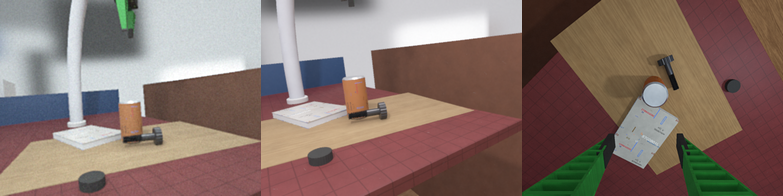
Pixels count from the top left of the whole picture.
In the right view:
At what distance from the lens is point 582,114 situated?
478 millimetres

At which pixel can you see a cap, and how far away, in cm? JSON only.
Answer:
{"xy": [732, 86], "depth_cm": 43.8}

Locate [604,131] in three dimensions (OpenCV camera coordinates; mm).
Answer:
(-175, 121, 497)

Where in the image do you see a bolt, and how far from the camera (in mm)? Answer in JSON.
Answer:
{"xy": [669, 70], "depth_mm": 405}

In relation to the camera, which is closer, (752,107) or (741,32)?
(741,32)

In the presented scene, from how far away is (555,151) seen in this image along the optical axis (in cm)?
51.9

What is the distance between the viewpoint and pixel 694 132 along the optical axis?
50.2 cm

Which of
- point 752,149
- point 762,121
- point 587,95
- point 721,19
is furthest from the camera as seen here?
point 752,149

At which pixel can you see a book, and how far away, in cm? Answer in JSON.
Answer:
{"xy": [642, 133], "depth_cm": 48.0}

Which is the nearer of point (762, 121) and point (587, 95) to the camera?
point (587, 95)

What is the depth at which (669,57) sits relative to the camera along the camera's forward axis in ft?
1.262

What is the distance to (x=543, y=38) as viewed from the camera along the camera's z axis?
718 millimetres

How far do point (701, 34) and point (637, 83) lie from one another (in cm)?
24.7

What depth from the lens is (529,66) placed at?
0.834 meters

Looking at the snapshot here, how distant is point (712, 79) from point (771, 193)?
583mm

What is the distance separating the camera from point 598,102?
0.467m

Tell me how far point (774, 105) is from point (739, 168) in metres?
0.279

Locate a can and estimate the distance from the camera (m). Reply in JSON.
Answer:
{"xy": [654, 92], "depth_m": 0.332}

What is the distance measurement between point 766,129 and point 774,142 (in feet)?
0.226

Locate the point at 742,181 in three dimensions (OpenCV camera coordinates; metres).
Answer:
(0.375, 0.346, 0.568)

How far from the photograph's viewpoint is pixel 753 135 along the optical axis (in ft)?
1.666
